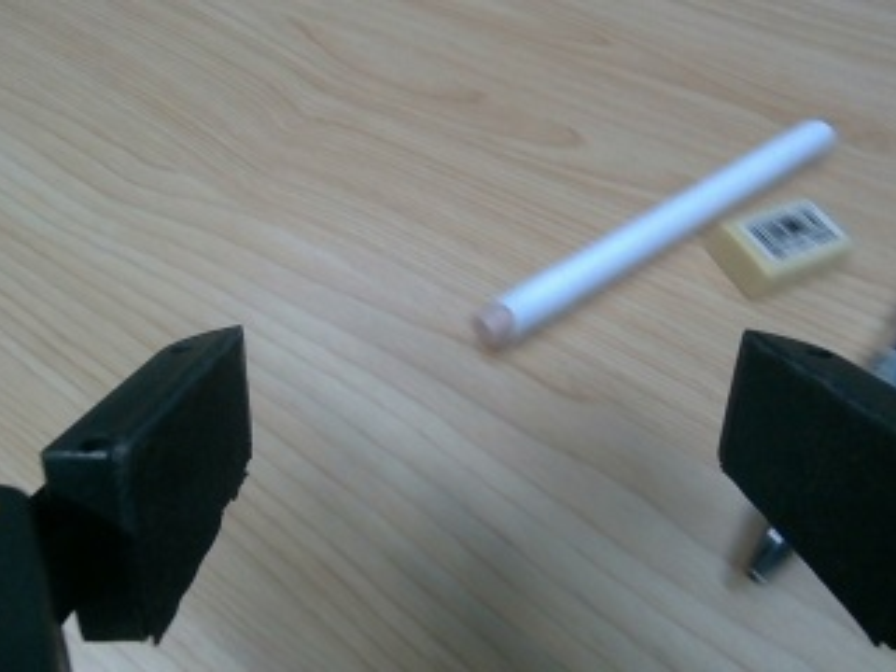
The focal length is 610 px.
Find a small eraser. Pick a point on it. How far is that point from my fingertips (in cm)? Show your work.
Where the fingertips would meet: at (472, 370), depth ~ 11.2 cm
Small eraser: at (774, 247), depth ~ 17.4 cm
Ahead = object depth - fingertip depth = 17.4 - 11.2 = 6.2 cm
Right of the fingertips ~ 9.2 cm
Down from the fingertips ~ -3.2 cm
Straight-line distance = sqrt(ahead**2 + right**2 + down**2) = sqrt(6.2**2 + 9.2**2 + (-3.2)**2) = 11.5 cm
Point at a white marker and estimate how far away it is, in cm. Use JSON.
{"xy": [547, 295], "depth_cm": 16.7}
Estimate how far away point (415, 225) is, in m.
0.196
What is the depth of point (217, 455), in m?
0.084
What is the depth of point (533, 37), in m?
0.256
